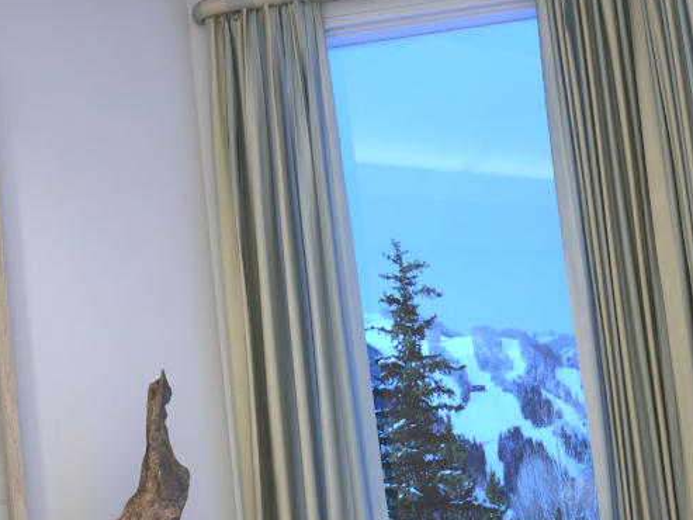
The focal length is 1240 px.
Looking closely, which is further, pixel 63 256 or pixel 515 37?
pixel 515 37

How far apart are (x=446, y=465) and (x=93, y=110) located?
132 cm

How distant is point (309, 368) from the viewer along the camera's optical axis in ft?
11.0

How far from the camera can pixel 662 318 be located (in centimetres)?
318

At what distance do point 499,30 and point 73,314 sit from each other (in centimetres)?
138

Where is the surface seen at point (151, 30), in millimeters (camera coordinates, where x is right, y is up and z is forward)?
(-525, 616, 3519)

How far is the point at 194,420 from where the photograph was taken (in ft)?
11.0

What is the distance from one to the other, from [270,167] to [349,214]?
0.24 meters

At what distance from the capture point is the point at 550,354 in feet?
10.9

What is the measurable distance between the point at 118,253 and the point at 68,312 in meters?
0.21

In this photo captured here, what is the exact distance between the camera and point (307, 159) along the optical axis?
3.40 meters

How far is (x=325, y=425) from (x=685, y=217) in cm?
107

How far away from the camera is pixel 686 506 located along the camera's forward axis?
121 inches

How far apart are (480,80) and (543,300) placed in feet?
2.07

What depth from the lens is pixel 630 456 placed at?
10.3ft

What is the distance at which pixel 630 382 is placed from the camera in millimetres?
3155

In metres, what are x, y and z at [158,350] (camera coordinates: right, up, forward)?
(-0.50, -0.24, 3.34)

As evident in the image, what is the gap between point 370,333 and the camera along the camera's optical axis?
344 centimetres

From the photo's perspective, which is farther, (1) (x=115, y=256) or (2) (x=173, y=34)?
(2) (x=173, y=34)

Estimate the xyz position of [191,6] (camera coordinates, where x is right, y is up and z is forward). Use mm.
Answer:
(-423, 695, 3591)
